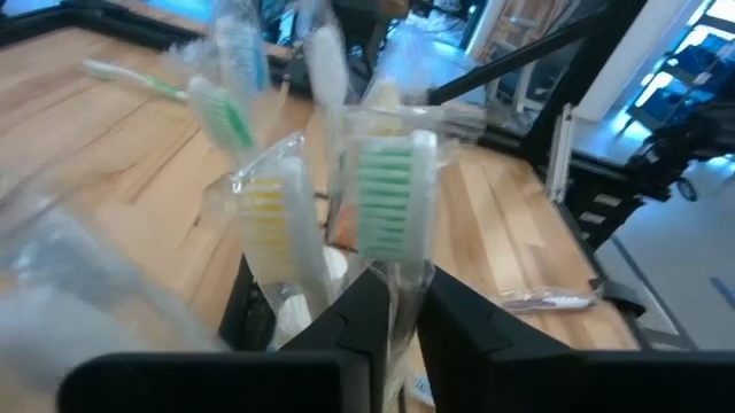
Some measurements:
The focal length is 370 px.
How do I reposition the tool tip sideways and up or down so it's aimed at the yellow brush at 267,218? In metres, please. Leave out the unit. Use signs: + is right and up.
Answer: -0.033, 0.025
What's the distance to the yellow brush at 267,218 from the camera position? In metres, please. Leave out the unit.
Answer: 0.084
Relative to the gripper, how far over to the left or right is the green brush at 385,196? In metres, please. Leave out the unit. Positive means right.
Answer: -0.007
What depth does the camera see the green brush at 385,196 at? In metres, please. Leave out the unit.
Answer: 0.081
